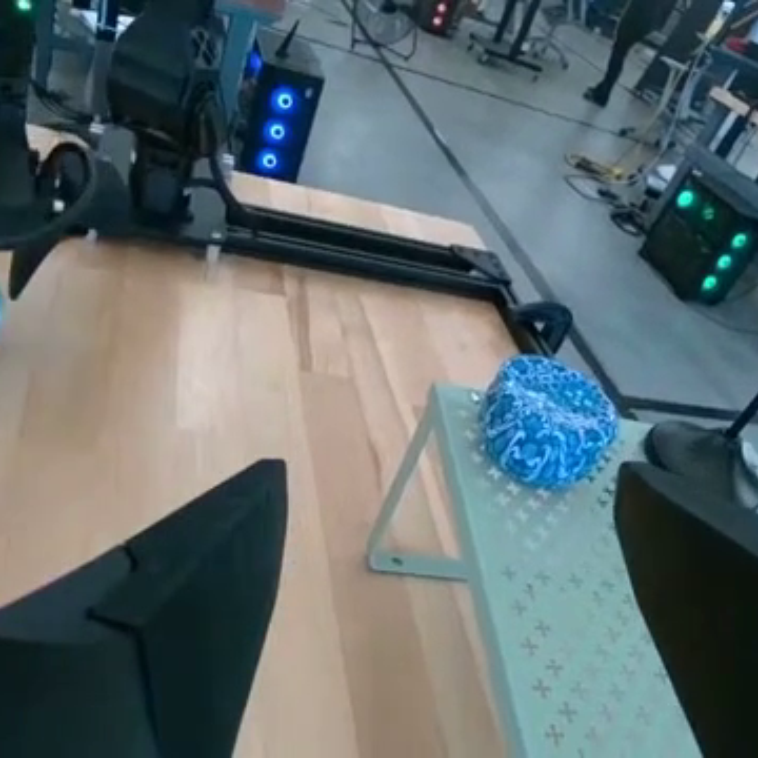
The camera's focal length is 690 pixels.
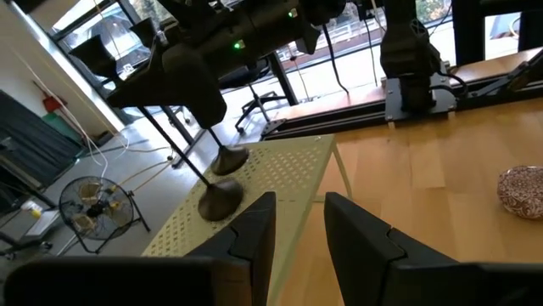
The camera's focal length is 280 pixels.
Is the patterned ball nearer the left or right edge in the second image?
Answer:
right
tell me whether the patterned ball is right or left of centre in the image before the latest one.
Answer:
right
